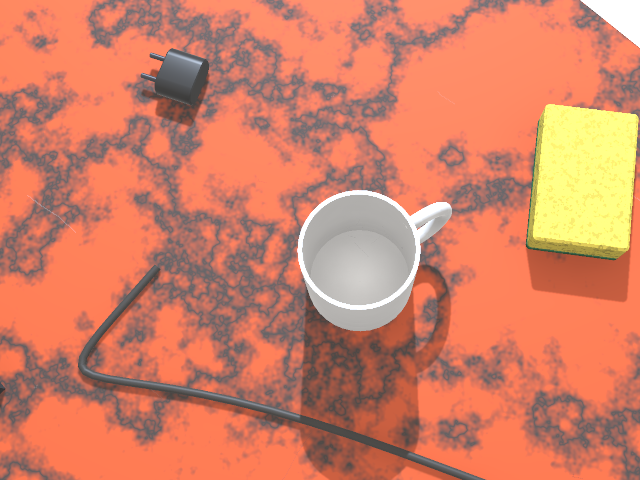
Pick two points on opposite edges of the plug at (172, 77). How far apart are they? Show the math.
True size ~ 3.8 cm
Opposite edges: (167, 96), (181, 51)
Size in pixels = sqrt((181 - 167)**2 + (96 - 51)**2) = 47 px
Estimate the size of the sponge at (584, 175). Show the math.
True size ~ 11.3 cm
Opposite edges: (576, 255), (591, 109)
Size in pixels = sqrt((591 - 576)**2 + (255 - 109)**2) = 147 px
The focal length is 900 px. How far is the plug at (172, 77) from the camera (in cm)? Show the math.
Depth = focal length * true size / size in pixels = 900 * 3.8 / 47 = 72.8 cm
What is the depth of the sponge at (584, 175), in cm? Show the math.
Depth = focal length * true size / size in pixels = 900 * 11.3 / 147 = 69.2 cm
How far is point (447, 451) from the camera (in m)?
0.670
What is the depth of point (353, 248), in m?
0.706
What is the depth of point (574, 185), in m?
0.679
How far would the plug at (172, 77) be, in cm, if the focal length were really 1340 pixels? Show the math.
Depth = focal length * true size / size in pixels = 1340 * 3.8 / 47 = 108.3 cm
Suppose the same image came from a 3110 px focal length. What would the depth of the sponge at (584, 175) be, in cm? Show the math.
Depth = focal length * true size / size in pixels = 3110 * 11.3 / 147 = 239.1 cm
